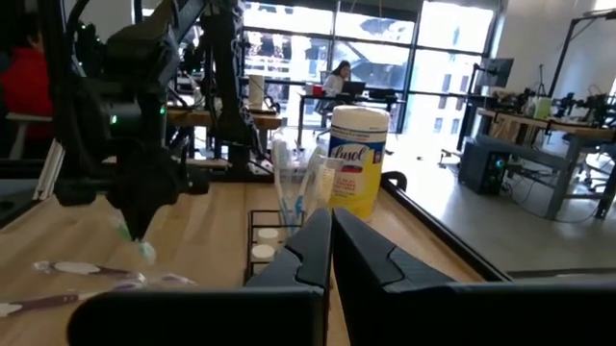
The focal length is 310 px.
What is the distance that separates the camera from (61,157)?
0.64 meters

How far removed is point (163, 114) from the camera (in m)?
0.39

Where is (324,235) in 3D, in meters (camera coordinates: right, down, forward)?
(0.005, 0.017, 0.081)

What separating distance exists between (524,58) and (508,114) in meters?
1.71

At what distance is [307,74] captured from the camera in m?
4.57

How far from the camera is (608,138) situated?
2636mm

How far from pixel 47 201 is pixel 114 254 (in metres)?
0.26

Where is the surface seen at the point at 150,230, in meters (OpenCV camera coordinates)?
(-0.256, 0.098, 0.514)

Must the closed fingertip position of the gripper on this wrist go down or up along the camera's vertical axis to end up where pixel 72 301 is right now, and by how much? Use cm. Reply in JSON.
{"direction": "down", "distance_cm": 13.0}

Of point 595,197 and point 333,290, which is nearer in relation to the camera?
point 333,290

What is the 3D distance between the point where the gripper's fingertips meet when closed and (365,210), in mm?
499

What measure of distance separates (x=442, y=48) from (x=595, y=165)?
2.58 m

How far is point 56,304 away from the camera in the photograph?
1.134ft

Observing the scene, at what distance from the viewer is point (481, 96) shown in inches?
150.27

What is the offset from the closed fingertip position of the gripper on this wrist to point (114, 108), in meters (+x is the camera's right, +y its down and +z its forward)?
(-0.208, -0.083, 0.211)

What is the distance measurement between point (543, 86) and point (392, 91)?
1814 mm

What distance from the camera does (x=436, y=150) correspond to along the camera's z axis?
4332mm

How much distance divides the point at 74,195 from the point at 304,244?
38.2 centimetres

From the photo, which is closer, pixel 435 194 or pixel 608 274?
pixel 608 274

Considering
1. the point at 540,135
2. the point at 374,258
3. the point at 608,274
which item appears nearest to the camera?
the point at 374,258

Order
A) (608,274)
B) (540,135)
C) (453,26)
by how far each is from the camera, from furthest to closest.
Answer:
1. (453,26)
2. (540,135)
3. (608,274)

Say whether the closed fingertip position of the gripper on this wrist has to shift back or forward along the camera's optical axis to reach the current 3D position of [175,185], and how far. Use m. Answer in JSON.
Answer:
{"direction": "forward", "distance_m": 0.282}

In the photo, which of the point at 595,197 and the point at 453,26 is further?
the point at 453,26

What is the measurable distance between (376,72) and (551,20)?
2.32 meters

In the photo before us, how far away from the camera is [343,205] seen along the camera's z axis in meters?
0.58

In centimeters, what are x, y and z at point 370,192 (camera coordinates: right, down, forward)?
(11.9, 4.1, 58.4)

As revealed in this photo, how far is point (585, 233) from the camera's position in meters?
2.55
